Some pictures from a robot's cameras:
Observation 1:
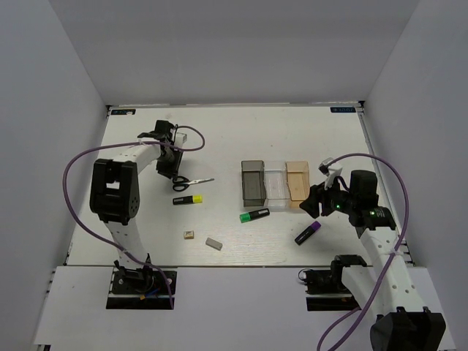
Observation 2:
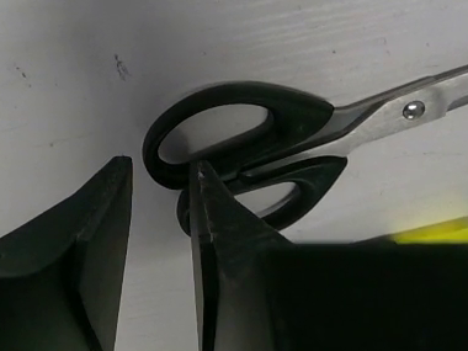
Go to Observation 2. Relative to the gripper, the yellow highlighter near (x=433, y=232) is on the right.
